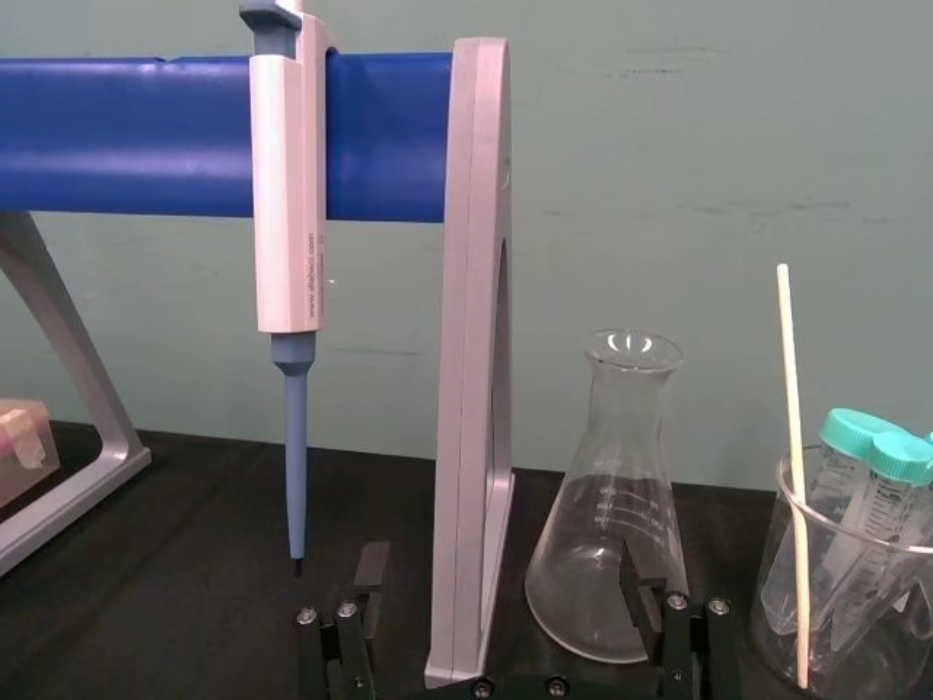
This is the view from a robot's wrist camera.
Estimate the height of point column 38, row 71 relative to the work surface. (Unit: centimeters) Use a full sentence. Measured up from the work surface, point column 38, row 71 is at 26.2cm.
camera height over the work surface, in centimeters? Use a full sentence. The lens's height over the work surface is 24.8cm.
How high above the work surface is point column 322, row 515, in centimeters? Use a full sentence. Point column 322, row 515 is 0.0cm above the work surface.
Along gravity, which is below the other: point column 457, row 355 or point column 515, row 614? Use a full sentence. The one that's lower is point column 515, row 614.
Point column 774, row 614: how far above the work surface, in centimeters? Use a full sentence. Point column 774, row 614 is 3.3cm above the work surface.
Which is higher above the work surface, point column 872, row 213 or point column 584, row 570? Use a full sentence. The one that's higher is point column 872, row 213.
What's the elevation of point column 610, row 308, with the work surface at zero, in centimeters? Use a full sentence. Measured up from the work surface, point column 610, row 308 is at 3.9cm.
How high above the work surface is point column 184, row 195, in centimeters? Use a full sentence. Point column 184, row 195 is 21.2cm above the work surface.
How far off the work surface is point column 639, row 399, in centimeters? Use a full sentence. Relative to the work surface, the height of point column 639, row 399 is 13.3cm.
